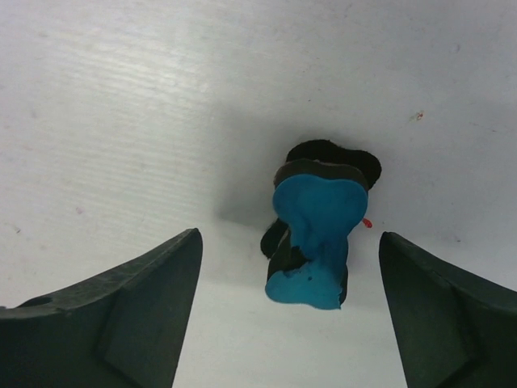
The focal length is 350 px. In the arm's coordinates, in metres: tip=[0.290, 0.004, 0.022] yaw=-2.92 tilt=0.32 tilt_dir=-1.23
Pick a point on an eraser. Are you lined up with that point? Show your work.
Eraser: at (315, 234)
Where the gripper would land: (289, 236)
Error right in the image ≈ 0.011 m
Error up in the image ≈ 0.007 m
Image right, in the arm's axes = (cos(yaw), sin(yaw)) = (cos(-2.92), sin(-2.92)) = (-0.976, -0.220)
Image up, in the arm's axes = (-sin(yaw), cos(yaw)) = (0.220, -0.976)
Move = error right × image right + error up × image up = 0.011 × (-0.976, -0.220) + 0.007 × (0.220, -0.976) = (-0.009, -0.009) m
New position = tip + move = (0.290, 0.004) + (-0.009, -0.009) = (0.281, -0.005) m
Distance to move = √((-0.009)² + (-0.009)²) = 0.013 m
Lined up (within 0.02 m)? 0.013 < 0.02, so yes
